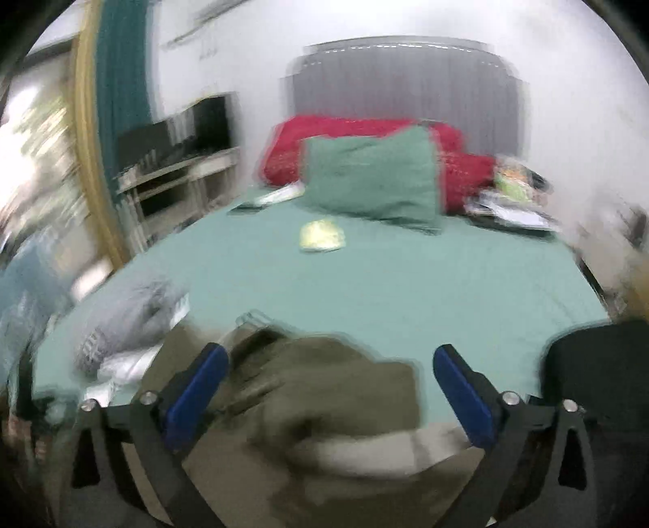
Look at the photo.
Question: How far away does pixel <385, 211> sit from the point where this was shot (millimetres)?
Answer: about 886 millimetres

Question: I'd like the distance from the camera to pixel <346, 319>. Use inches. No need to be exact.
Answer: about 17 inches

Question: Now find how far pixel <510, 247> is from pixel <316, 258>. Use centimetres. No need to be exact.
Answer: about 61 centimetres

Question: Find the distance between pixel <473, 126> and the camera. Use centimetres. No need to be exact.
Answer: about 115 centimetres

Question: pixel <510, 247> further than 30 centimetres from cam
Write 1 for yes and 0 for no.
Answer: 1

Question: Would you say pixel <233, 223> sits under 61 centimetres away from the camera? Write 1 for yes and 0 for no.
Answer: 0

